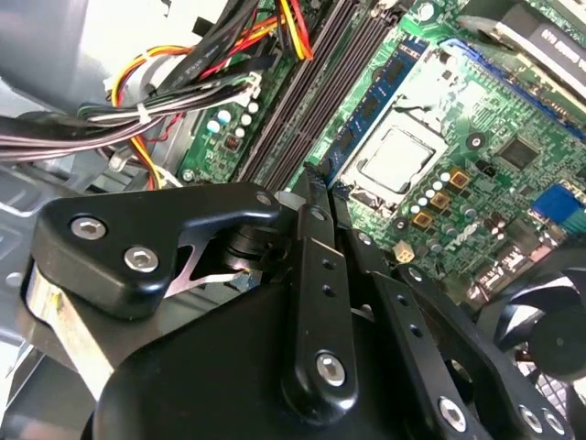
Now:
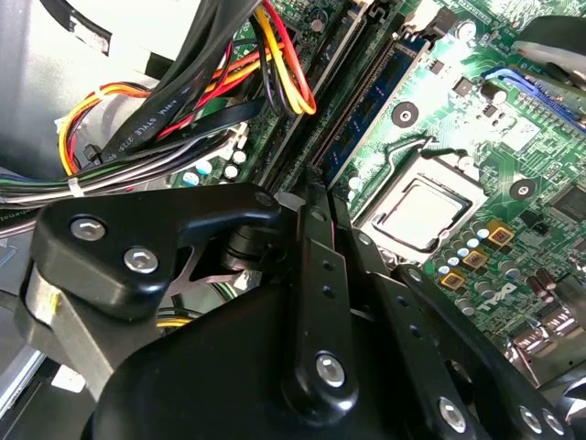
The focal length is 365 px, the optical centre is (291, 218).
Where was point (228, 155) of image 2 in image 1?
[245, 103]
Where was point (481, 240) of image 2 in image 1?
[444, 183]
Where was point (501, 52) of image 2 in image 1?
[453, 28]
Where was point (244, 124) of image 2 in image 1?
[258, 77]
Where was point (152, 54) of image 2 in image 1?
[199, 18]
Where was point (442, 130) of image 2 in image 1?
[411, 90]
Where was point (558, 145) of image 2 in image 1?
[501, 104]
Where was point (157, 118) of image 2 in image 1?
[202, 60]
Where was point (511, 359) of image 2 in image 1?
[474, 296]
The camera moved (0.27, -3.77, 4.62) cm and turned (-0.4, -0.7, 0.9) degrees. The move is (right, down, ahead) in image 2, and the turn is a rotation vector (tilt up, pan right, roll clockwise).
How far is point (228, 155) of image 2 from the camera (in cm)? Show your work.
Match in image 1: (245, 103)
Lens distortion: small
Without the rotation = (245, 103) rotated by (0.4, 0.7, -0.9) degrees = (248, 101)
Disparity in y = 101 - 155 = -54 px
Pixels from centre = 101 - 218 = -117 px
Depth = (focal length × move down - pixels from centre × move ahead) / disparity = (365 × (-3.77) - (-117) × 4.62) / (-54) = (-1376.05 - (-540.54)) / (-54) = -835.51 / (-54) = 15.5 cm
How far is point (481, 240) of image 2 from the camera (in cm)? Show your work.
Match in image 1: (444, 183)
Lens distortion: small
Without the rotation = (444, 183) rotated by (0.4, 0.7, -0.9) degrees = (449, 178)
Disparity in y = 178 - 240 = -62 px
Pixels from centre = 178 - 218 = -40 px
Depth = (focal length × move down - pixels from centre × move ahead) / disparity = (365 × (-3.77) - (-40) × 4.62) / (-62) = (-1376.05 - (-184.8)) / (-62) = -1191.25 / (-62) = 19.2 cm
